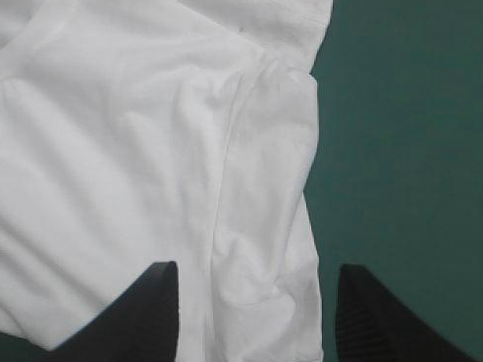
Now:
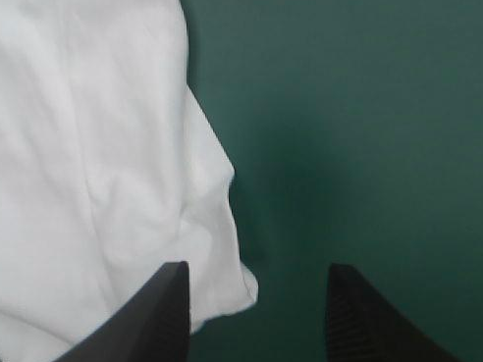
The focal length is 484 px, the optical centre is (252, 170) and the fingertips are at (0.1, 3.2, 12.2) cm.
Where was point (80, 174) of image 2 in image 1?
[211, 228]
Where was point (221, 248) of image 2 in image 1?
[304, 313]
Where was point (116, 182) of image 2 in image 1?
[236, 243]
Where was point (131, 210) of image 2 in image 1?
[242, 267]
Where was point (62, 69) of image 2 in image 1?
[222, 150]
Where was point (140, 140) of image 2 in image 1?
[262, 216]
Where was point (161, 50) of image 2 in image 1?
[298, 157]
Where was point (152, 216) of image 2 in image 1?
[256, 276]
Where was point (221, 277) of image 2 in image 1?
[302, 335]
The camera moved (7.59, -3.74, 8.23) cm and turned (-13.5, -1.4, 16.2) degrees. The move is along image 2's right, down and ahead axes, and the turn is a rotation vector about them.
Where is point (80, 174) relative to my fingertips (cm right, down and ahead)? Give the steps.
Match in image 1: (211, 228)
Lens distortion: small
Corrected for the turn = (211, 228) rotated by (13.5, 1.4, -16.2) degrees = (225, 122)
Shift in x = 225 - 80 = 145 px
Pixels from centre = 225 - 252 = -27 px
Depth = (focal length · move right - pixels from centre · move ahead) / shift = (484 · 7.59 - (-27) · 8.23) / 145 = (3673.56 - (-222.21)) / 145 = 3895.77 / 145 = 26.9 cm
Right of the camera = (x - centre x) · depth / focal length = (80 - 252) · 26.9 / 484 = -9.6 cm
Down from the camera = (y - centre y) · depth / focal length = (174 - 170) · 26.9 / 484 = 0.2 cm
Offset = (right, down, depth) - fingertips = (-9.6, 0.2, 26.9) - (0.1, 3.2, 12.2) = (-9.7, -3.0, 14.7) cm
Between the fingers? no
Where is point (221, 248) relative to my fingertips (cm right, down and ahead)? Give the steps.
Match in image 1: (304, 313)
Lens distortion: small
Corrected for the turn = (304, 313) rotated by (13.5, 1.4, -16.2) degrees = (335, 176)
Shift in x = 335 - 221 = 114 px
Pixels from centre = 335 - 252 = 83 px
Depth = (focal length · move right - pixels from centre · move ahead) / shift = (484 · 7.59 - 83 · 8.23) / 114 = (3673.56 - 683.09) / 114 = 2990.47 / 114 = 26.2 cm
Right of the camera = (x - centre x) · depth / focal length = (221 - 252) · 26.2 / 484 = -1.7 cm
Down from the camera = (y - centre y) · depth / focal length = (248 - 170) · 26.2 / 484 = 4.2 cm
Offset = (right, down, depth) - fingertips = (-1.7, 4.2, 26.2) - (0.1, 3.2, 12.2) = (-1.8, 1.0, 14.0) cm
Between the fingers? no
